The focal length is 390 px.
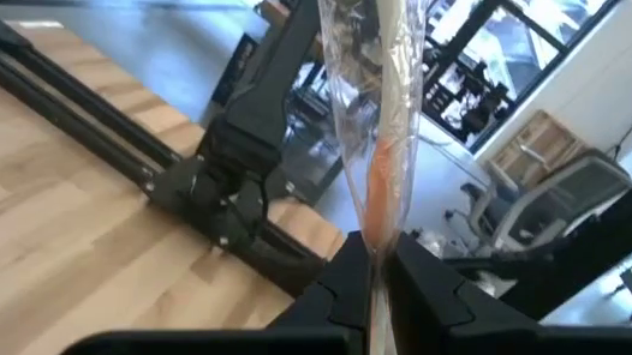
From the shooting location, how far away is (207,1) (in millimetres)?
3869

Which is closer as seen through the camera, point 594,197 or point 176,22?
point 594,197

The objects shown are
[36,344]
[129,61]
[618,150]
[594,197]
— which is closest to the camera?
[36,344]

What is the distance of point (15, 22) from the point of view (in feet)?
1.95

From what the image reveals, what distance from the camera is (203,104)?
7.959 ft

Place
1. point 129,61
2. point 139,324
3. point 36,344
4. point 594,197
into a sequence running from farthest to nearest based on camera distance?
1. point 129,61
2. point 594,197
3. point 139,324
4. point 36,344

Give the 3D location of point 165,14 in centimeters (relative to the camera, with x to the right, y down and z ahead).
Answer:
(-117.6, -127.8, 313.6)

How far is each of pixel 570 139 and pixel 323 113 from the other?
100.04 inches

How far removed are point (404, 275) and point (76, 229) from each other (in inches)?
16.51

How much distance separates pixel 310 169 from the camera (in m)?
2.34

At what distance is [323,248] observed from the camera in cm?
59.5

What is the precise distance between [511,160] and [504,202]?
1.89 meters

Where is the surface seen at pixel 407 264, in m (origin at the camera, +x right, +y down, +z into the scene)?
(0.020, 0.018, 0.081)

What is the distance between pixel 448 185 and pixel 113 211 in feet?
10.69

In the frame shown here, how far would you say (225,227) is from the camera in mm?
478

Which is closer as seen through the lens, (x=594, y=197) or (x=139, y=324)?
(x=139, y=324)

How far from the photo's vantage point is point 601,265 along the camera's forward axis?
0.35 meters

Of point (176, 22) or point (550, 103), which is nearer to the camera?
point (176, 22)

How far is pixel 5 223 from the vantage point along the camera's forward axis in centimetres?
37.5

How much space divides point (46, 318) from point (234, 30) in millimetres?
3701

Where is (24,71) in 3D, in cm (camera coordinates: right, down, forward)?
(-37.6, -13.8, 53.0)

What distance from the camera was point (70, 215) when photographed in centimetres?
41.6

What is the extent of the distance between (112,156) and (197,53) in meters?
2.66
